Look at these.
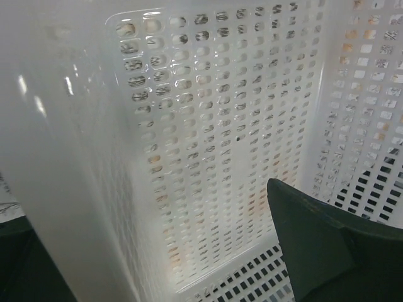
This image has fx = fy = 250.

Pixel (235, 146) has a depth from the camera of 22.5 centimeters.
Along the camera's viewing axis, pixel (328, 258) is 8.1 centimeters out.
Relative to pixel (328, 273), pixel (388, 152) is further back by 14.7 centimeters.
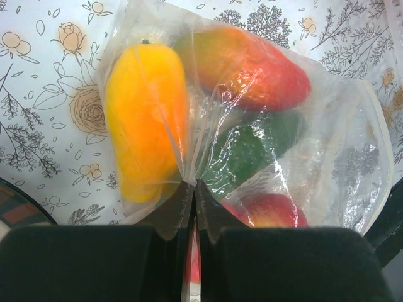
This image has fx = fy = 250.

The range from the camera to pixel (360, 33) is 25.8 centimeters.
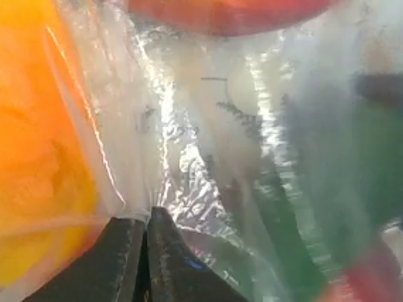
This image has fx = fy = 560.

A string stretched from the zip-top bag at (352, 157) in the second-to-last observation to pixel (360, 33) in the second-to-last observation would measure 14.2 centimeters.
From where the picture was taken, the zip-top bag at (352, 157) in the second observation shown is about 30.5 centimeters away.
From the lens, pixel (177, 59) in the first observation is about 16.2 centimeters away.
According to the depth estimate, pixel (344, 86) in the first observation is 24.1 centimeters from the camera.
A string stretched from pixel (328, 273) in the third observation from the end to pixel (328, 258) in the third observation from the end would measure 0.5 centimeters.
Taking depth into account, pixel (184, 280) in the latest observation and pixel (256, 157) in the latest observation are 14.4 centimeters apart.
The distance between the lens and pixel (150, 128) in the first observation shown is 17.4 centimeters.
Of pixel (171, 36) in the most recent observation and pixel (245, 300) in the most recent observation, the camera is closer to pixel (245, 300) in the most recent observation.
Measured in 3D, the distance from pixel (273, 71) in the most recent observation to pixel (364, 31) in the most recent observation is 4.7 centimeters.
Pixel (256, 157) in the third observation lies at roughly 23.2 centimeters from the camera.
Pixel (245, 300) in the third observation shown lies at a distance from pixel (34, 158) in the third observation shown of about 8.7 centimeters.
